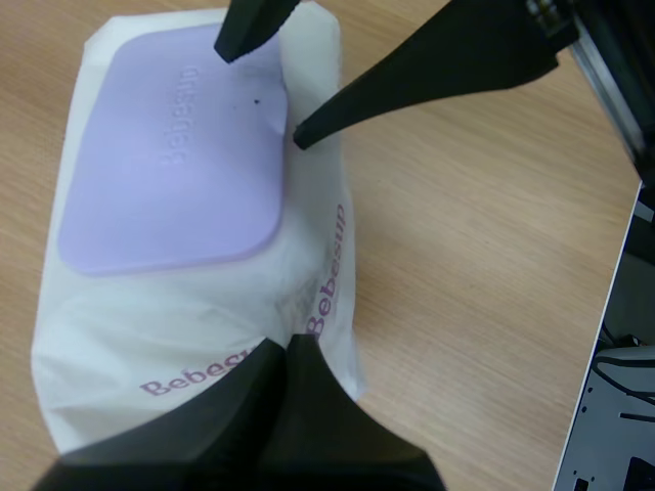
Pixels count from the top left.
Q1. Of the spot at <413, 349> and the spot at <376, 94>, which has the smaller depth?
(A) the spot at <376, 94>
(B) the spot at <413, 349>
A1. A

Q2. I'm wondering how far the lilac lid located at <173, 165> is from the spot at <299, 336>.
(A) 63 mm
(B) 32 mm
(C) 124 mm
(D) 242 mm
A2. A

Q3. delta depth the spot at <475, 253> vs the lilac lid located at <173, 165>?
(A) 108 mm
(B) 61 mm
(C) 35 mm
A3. A

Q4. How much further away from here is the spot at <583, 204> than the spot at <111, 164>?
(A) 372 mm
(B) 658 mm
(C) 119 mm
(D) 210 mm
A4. C

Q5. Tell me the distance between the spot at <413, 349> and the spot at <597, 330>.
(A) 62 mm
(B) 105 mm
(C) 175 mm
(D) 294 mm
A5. B

